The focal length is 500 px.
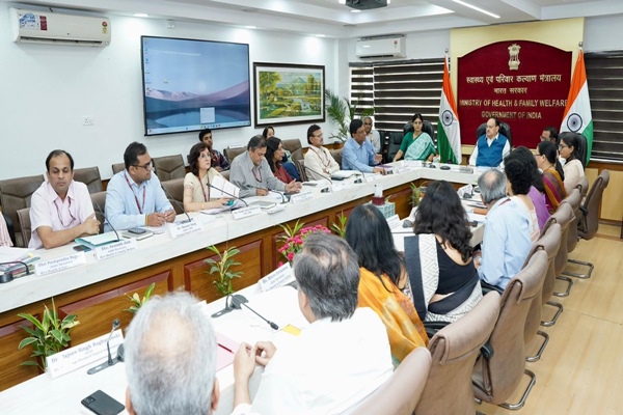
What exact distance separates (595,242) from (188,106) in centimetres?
489

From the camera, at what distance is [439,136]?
714 cm

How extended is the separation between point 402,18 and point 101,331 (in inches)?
231

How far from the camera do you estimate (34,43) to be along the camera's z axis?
4.67 metres

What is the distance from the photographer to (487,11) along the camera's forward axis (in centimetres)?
572

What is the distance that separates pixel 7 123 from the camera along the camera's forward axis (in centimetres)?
461

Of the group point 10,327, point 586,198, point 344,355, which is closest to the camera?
point 344,355

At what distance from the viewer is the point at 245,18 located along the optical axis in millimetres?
6211

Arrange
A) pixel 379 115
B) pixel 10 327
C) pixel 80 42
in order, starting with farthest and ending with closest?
pixel 379 115 > pixel 80 42 > pixel 10 327

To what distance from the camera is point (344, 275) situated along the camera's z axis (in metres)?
1.43

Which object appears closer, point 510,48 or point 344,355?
point 344,355

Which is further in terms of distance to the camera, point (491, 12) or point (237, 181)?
point (491, 12)

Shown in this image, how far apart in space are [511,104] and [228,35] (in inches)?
151

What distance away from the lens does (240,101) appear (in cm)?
663

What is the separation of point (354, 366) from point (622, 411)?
2009 millimetres

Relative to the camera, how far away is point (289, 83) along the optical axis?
7.37 meters

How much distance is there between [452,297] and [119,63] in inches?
181

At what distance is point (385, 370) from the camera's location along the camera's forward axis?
1395mm

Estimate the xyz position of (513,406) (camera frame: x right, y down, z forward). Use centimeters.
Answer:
(98, 97, 243)

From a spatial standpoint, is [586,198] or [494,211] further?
[586,198]

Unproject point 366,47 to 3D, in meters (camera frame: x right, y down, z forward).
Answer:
(0.85, -2.50, 7.78)

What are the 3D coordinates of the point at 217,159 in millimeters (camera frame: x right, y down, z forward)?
(-1132, -581, 6023)

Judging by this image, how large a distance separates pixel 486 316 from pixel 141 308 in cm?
106
